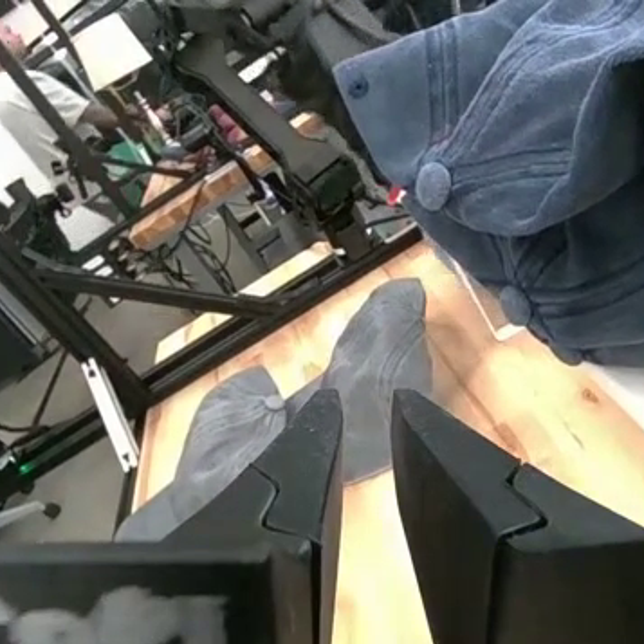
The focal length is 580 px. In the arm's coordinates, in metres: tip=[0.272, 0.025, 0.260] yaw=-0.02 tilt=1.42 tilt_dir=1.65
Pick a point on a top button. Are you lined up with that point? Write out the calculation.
Top button: pixel (435, 181)
Where the gripper would land, going straight down: below the image
Gap right in the image ≈ 0.031 m
Gap up in the image ≈ 0.123 m
Image right, in the arm's axes = (cos(yaw), sin(yaw)) = (cos(-0.02), sin(-0.02)) = (1.000, -0.020)
Image up, in the arm's axes = (-sin(yaw), cos(yaw)) = (0.020, 1.000)
Move = gap right × image right + gap up × image up = 0.031 × (1.000, -0.020) + 0.123 × (0.020, 1.000) = (0.033, 0.122) m
New position = tip + move = (0.272, 0.025) + (0.033, 0.122) = (0.305, 0.147) m
Length of the move = √(0.033² + 0.122²) = 0.126 m
Lined up (within 0.02 m)? 0.126 ≥ 0.02, so no
